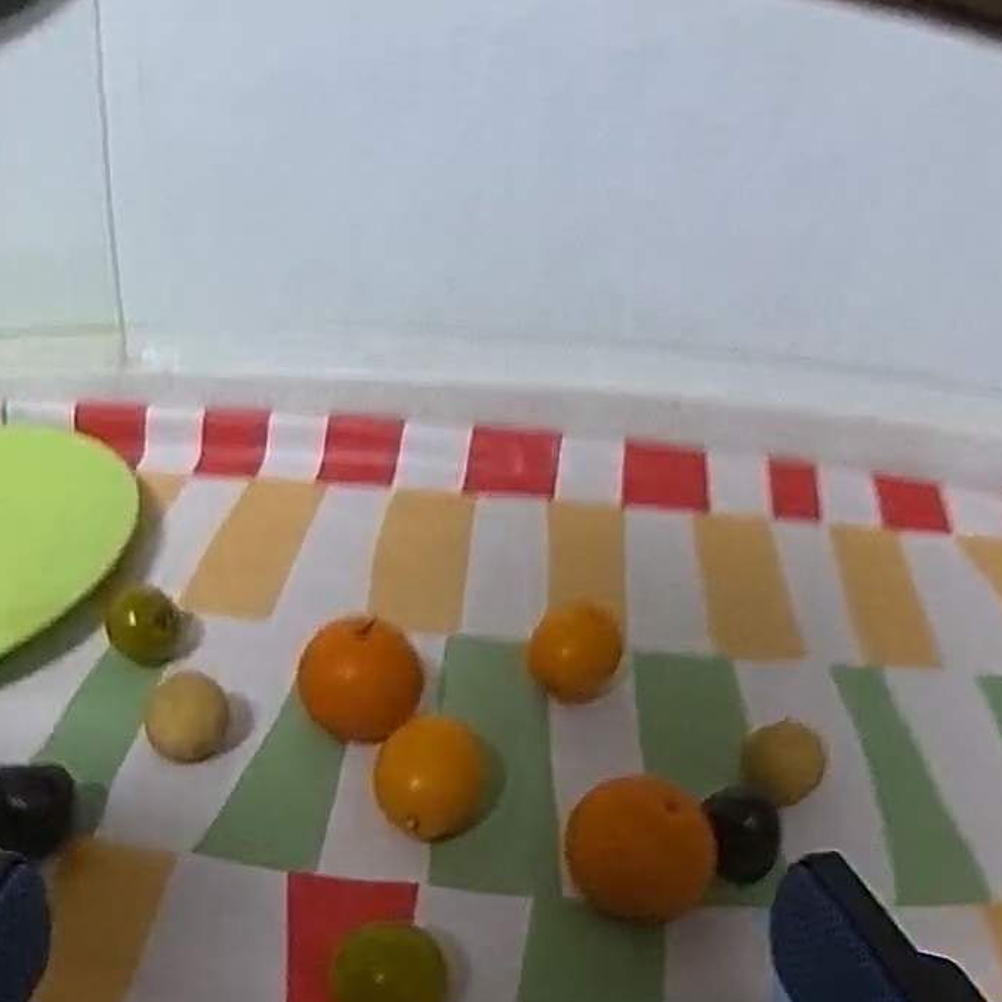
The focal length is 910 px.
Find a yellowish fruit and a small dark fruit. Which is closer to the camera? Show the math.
Yellowish fruit: pixel (187, 718), depth ≈ 27.5 cm
Small dark fruit: pixel (746, 825), depth ≈ 23.7 cm
Depths: 23.7 < 27.5
Answer: small dark fruit
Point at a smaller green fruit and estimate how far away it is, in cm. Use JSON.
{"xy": [145, 623], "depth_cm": 30.9}
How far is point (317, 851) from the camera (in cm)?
25.5
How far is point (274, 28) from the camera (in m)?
0.354
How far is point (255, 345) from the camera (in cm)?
44.7
